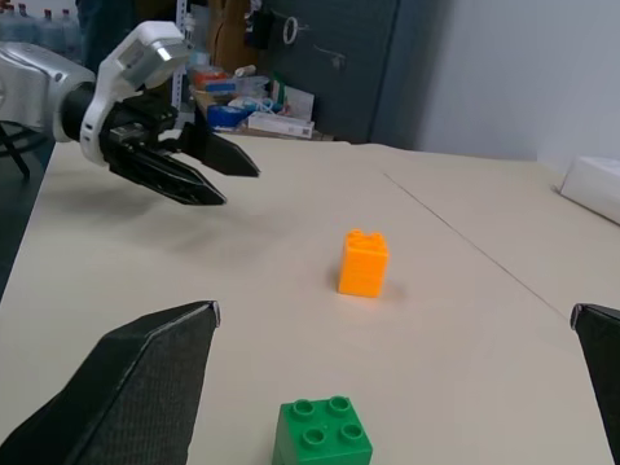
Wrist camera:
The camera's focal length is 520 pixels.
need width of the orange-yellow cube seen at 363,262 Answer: about 3.3 cm
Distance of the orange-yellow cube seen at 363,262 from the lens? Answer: about 36.6 cm
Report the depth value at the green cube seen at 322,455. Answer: about 19.2 cm
